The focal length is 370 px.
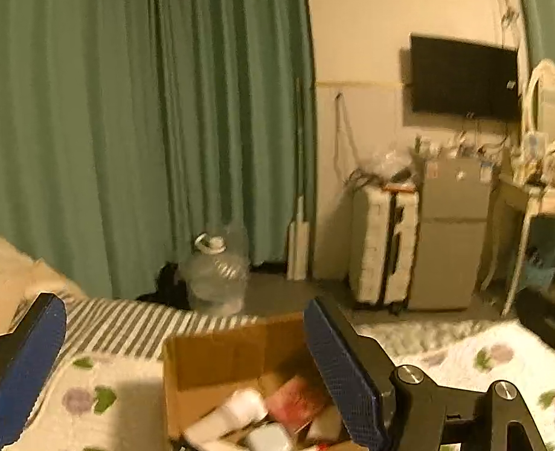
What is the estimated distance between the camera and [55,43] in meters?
1.103

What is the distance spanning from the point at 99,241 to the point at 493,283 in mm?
2364

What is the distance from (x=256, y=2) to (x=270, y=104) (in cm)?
65.4

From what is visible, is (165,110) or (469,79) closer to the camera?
(469,79)

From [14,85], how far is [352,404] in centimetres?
132.0

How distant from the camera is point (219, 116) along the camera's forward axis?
218.7 centimetres

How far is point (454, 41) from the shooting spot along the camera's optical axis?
5.792 feet

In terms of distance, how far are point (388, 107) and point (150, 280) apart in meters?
1.696

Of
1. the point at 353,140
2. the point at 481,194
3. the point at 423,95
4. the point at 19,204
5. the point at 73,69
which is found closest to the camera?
the point at 19,204

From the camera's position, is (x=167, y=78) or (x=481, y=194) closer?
(x=481, y=194)

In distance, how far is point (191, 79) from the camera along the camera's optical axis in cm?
212.2

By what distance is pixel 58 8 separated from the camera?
108.7 cm

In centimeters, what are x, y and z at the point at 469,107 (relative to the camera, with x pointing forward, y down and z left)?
(187.7, -63.5, -115.4)

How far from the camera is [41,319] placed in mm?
85

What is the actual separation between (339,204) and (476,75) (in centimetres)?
115.4

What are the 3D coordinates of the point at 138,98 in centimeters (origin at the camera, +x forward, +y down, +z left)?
(183.5, -69.8, 73.6)

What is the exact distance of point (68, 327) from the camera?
1.843 feet

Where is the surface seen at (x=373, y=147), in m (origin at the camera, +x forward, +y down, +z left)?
(2.090, -0.435, -0.573)

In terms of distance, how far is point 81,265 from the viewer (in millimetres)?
1372

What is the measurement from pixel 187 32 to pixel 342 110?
1062 mm

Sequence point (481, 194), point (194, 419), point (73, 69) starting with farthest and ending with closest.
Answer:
1. point (481, 194)
2. point (73, 69)
3. point (194, 419)

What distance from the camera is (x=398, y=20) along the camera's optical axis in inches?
73.47
